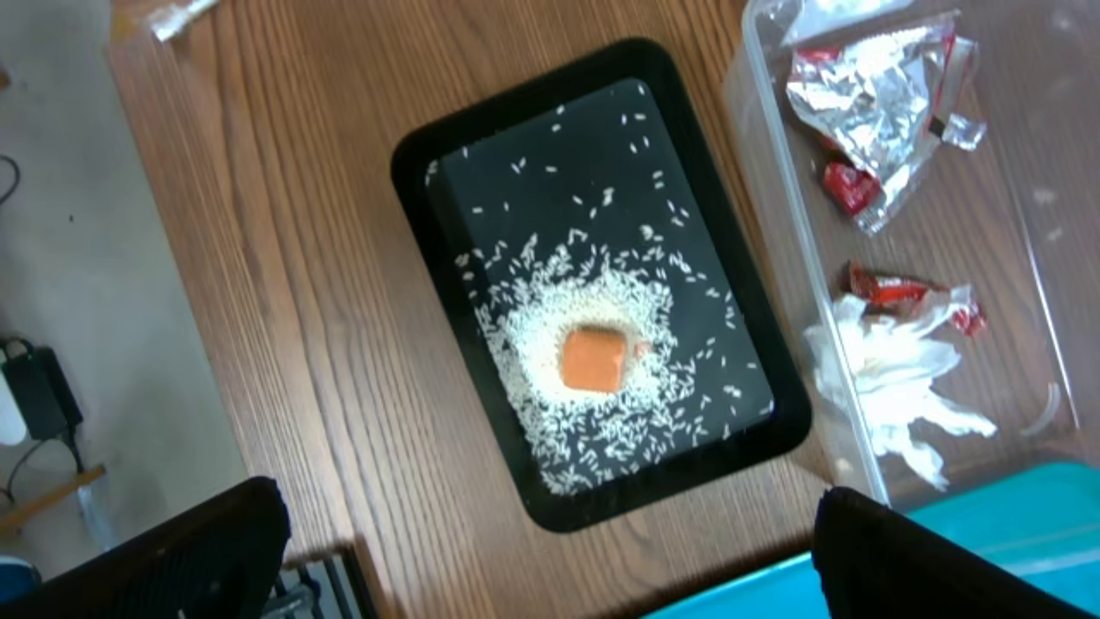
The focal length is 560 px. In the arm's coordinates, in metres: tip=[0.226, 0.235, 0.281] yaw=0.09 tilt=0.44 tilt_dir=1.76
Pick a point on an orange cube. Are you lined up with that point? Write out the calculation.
Orange cube: pixel (593, 355)
Going straight down, the gripper lands at: (568, 356)
Gap right in the picture ≈ 0.016 m
Gap up in the picture ≈ 0.002 m
Picture right, in the arm's axes = (cos(yaw), sin(yaw)) = (cos(0.09), sin(0.09)) = (0.996, 0.090)
Picture up, in the arm's axes = (-sin(yaw), cos(yaw)) = (-0.090, 0.996)
Move = gap right * picture right + gap up * picture up = 0.016 * (0.996, 0.090) + 0.002 * (-0.090, 0.996) = (0.016, 0.003) m
Target = tip + move = (0.226, 0.235) + (0.016, 0.003) = (0.242, 0.238) m
Length of the move = sqrt(0.016^2 + 0.003^2) = 0.016 m
Lined up (within 0.02 m)? 0.016 < 0.02, so yes
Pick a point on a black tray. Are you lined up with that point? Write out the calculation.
Black tray: pixel (631, 61)
Going straight down, the gripper lands at: (568, 356)
Gap right in the picture ≈ 0.039 m
Gap up in the picture ≈ 0.194 m
Picture right, in the arm's axes = (cos(yaw), sin(yaw)) = (cos(0.09), sin(0.09)) = (0.996, 0.090)
Picture up, in the arm's axes = (-sin(yaw), cos(yaw)) = (-0.090, 0.996)
Move = gap right * picture right + gap up * picture up = 0.039 * (0.996, 0.090) + 0.194 * (-0.090, 0.996) = (0.021, 0.197) m
Target = tip + move = (0.226, 0.235) + (0.021, 0.197) = (0.247, 0.432) m
Length of the move = sqrt(0.021^2 + 0.197^2) = 0.198 m
Lined up (within 0.02 m)? 0.198 >= 0.02, so no
